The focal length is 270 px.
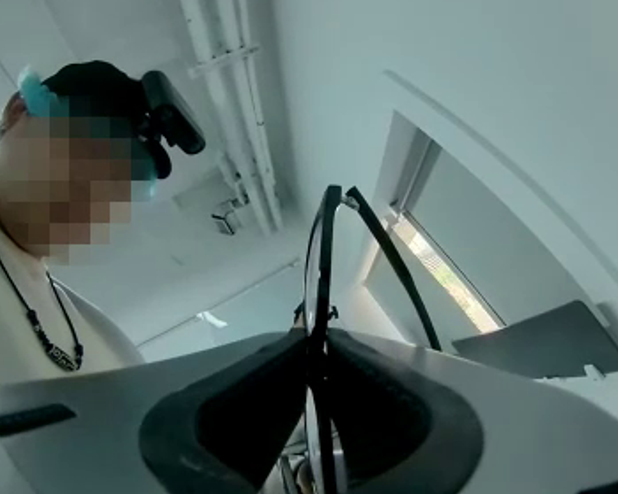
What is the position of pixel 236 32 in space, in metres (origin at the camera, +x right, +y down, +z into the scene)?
(-0.424, -1.179, 1.169)

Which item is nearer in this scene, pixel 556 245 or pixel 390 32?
pixel 556 245

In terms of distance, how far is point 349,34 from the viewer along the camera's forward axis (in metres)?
0.803

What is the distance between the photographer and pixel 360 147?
1176 mm

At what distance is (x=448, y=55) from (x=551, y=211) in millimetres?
480

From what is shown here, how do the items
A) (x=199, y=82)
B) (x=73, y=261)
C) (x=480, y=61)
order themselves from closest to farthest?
(x=480, y=61) → (x=199, y=82) → (x=73, y=261)

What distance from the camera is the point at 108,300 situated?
2.449 metres

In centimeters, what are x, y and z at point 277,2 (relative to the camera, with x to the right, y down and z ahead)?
(-19.3, -134.4, 110.1)

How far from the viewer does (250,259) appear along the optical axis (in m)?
2.824

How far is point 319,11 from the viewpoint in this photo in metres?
0.862

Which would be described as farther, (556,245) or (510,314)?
(510,314)

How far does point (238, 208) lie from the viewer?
106.96 inches

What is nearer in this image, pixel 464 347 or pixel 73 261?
pixel 464 347

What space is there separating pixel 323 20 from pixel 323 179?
106.9cm

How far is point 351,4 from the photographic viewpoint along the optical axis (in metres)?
0.700

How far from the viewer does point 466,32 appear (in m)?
0.452

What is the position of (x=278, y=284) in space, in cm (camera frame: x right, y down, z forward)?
(-30.8, 38.6, 275.8)

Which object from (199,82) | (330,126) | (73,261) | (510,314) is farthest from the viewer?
(73,261)

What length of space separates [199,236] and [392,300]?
2.068 m

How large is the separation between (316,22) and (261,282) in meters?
2.341

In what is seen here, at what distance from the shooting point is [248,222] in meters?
2.948

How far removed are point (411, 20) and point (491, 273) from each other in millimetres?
1079

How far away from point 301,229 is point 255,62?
184.3cm
